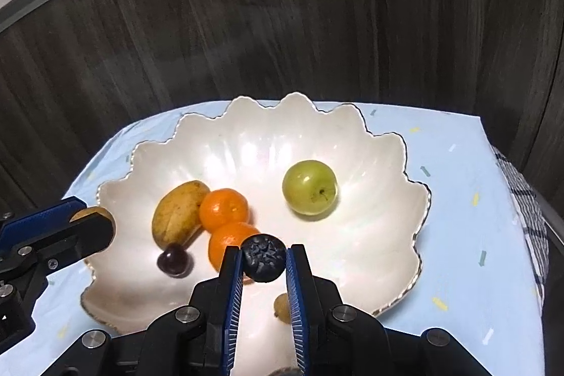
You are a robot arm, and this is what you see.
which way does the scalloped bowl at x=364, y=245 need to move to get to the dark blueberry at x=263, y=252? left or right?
Left

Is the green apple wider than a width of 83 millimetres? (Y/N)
N

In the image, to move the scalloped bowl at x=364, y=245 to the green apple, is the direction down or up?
Up

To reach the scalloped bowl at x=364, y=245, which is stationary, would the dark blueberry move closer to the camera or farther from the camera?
Farther

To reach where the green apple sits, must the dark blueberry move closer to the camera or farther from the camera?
Farther

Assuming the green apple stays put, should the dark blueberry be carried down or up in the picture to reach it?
Up

